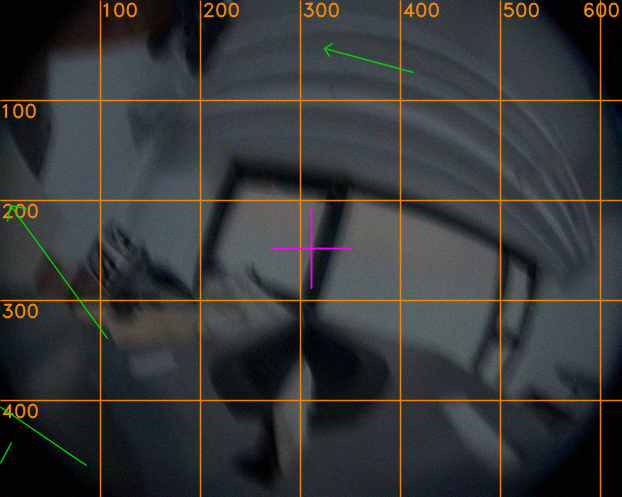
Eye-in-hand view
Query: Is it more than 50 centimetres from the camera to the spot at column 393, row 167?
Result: Yes
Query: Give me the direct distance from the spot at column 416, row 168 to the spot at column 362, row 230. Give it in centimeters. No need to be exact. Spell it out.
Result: Fifty centimetres
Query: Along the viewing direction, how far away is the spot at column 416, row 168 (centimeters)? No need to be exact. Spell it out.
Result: Sixty-three centimetres
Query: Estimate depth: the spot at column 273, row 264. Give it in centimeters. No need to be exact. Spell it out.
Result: One hundred one centimetres
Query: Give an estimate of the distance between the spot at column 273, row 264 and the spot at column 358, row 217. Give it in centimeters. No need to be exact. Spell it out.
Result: Sixty-seven centimetres
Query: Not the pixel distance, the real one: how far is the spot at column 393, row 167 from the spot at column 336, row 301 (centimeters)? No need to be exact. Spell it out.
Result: Eighty-seven centimetres
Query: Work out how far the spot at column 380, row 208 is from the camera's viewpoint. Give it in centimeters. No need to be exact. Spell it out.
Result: Ninety-six centimetres
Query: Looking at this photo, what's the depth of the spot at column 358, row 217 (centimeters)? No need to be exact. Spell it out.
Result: Ninety-eight centimetres
